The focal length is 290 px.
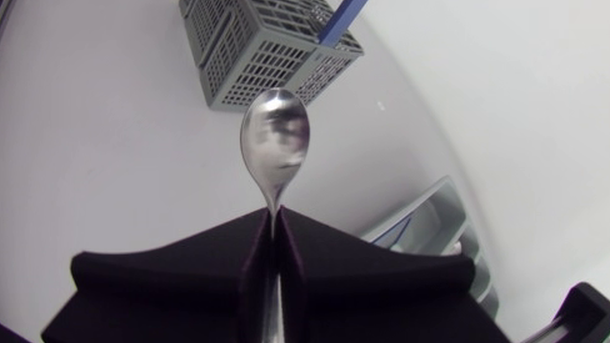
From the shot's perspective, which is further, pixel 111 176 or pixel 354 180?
pixel 354 180

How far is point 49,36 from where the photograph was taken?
0.186 m

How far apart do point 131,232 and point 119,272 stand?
0.602 ft

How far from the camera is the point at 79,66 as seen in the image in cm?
20.3

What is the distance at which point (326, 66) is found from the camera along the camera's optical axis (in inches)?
11.43

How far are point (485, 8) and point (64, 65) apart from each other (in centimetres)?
87.1

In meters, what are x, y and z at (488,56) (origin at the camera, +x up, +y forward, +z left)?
(0.278, 0.585, -0.488)

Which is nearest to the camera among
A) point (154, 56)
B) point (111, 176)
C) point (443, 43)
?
point (111, 176)

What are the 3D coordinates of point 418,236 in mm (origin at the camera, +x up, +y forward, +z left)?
(-104, 412, -176)

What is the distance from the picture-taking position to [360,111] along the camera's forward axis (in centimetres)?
48.1

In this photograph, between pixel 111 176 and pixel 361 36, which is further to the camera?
pixel 361 36

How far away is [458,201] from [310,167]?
0.924 feet

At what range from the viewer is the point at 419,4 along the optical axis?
677 millimetres

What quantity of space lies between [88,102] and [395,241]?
0.399 meters

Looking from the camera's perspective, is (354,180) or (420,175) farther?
(420,175)

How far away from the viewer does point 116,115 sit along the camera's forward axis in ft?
0.709

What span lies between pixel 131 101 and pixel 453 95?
74.2 cm

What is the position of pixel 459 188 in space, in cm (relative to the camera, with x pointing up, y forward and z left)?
(-5.1, 61.6, -37.3)

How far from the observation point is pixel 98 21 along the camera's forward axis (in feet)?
0.770

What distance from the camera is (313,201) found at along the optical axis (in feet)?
1.043

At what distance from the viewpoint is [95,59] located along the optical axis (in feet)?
0.719

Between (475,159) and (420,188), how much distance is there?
1.024ft

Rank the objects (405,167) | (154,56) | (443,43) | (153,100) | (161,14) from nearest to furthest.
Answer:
1. (153,100)
2. (154,56)
3. (161,14)
4. (405,167)
5. (443,43)
